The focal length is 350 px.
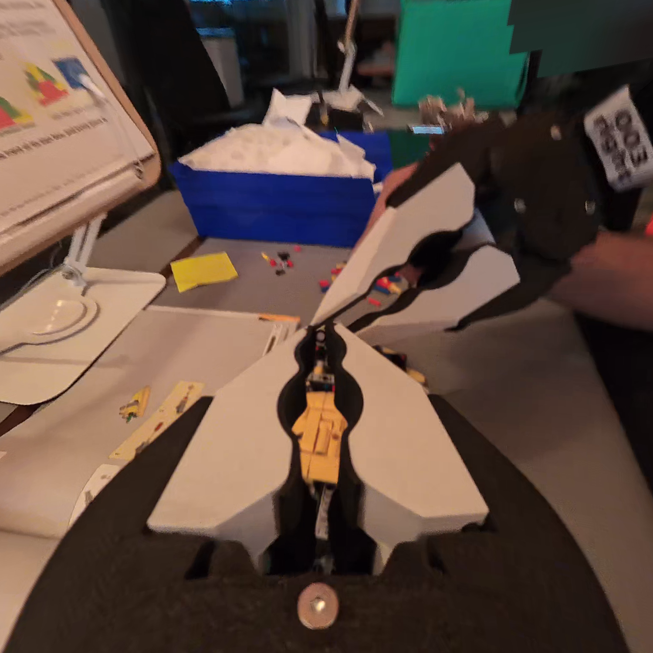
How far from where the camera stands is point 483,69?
45.62 inches

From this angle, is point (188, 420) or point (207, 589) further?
point (188, 420)

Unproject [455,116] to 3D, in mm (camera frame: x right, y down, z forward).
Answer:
(374, -608, 1098)

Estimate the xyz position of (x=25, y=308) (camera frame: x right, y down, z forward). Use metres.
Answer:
(-0.362, -0.020, 0.423)

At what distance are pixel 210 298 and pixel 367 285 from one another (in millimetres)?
327

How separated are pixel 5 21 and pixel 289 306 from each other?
331mm

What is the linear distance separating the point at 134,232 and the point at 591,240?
616 millimetres

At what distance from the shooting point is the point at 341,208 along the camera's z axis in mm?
484

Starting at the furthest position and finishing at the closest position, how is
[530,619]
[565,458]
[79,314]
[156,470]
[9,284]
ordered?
[9,284] → [79,314] → [565,458] → [156,470] → [530,619]

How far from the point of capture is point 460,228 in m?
0.171

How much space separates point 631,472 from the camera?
0.819 ft

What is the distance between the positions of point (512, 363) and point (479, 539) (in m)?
0.320

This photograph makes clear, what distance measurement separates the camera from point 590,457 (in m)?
0.260

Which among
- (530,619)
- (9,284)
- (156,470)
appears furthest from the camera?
(9,284)

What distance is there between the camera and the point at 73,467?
0.235 m

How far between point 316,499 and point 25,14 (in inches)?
18.28

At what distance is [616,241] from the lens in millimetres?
299

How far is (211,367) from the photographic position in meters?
0.344

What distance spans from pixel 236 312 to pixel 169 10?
4.499ft

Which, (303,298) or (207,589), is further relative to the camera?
(303,298)

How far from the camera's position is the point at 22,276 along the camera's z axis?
73.7cm

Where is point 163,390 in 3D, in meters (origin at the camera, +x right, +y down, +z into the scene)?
(-0.153, 0.061, 0.322)
